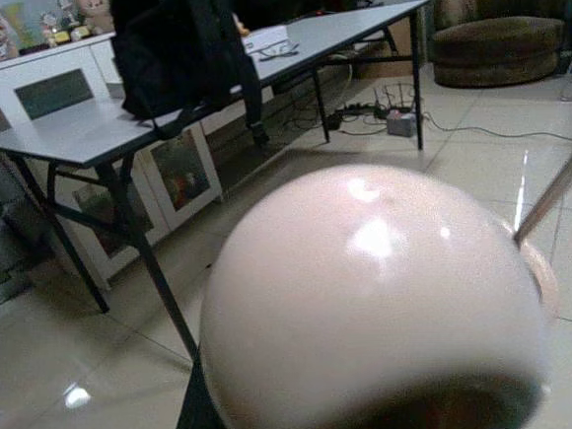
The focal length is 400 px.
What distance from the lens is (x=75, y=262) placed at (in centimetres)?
124.6

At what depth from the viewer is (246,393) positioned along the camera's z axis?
66 millimetres

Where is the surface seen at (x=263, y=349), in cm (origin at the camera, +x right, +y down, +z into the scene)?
(-0.4, 2.2, 6.4)

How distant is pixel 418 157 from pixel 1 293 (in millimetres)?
1772

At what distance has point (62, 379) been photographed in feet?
3.76

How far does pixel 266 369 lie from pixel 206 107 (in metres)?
0.83

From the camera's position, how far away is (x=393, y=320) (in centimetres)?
5.9

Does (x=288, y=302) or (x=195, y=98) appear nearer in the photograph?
(x=288, y=302)

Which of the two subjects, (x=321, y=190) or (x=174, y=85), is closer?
(x=321, y=190)

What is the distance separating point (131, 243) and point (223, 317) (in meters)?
0.84

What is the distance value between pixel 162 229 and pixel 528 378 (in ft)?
5.19

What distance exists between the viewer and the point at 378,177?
8.2cm

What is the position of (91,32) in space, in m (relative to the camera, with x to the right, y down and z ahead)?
(-0.735, -0.688, 1.500)

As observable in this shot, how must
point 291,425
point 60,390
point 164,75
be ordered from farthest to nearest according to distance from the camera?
point 60,390, point 164,75, point 291,425

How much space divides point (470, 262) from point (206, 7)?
77.9cm

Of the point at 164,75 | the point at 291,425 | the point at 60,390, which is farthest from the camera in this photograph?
the point at 60,390

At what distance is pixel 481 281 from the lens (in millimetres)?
64

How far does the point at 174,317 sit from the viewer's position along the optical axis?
925 millimetres

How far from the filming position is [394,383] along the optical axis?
0.06m

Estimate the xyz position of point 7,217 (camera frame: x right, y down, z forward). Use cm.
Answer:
(-97.7, 1.1, 139.4)

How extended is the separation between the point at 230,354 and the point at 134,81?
0.84 metres

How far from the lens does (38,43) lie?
1.44 m

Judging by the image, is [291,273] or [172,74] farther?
[172,74]
